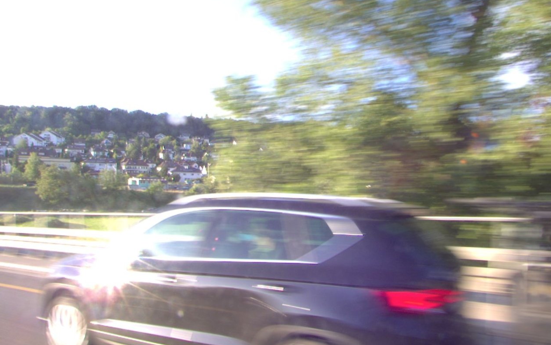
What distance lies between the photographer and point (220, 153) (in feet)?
61.9

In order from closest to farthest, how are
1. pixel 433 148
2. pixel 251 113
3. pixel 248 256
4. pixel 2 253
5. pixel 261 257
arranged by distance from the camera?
pixel 261 257 < pixel 248 256 < pixel 2 253 < pixel 251 113 < pixel 433 148

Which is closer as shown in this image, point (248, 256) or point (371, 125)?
point (248, 256)

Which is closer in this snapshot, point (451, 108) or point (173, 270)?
point (173, 270)

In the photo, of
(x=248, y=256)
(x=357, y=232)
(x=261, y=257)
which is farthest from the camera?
(x=248, y=256)

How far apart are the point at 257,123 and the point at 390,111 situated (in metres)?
7.76

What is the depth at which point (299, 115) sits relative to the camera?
60.0ft

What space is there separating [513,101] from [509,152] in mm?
2192

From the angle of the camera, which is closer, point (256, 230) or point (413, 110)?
point (256, 230)

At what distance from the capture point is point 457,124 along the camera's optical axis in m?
20.5

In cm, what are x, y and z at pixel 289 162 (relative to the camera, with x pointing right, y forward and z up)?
(61, 1908, 43)

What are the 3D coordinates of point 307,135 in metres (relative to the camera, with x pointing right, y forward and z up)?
(1.32, 17.46, 1.43)

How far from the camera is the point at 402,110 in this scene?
2195 centimetres

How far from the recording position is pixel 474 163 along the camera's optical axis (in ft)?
54.3

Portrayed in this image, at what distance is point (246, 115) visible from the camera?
59.5 ft

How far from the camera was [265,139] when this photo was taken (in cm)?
1832

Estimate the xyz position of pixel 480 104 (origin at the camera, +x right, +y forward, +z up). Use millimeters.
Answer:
(8535, 17948, 2716)

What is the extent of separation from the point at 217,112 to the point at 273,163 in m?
3.31

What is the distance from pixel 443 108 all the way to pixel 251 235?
16.1m

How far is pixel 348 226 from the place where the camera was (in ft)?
8.89

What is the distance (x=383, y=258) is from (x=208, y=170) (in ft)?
57.3

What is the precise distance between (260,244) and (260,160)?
1508 centimetres

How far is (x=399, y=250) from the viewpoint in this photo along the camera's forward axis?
8.23 ft
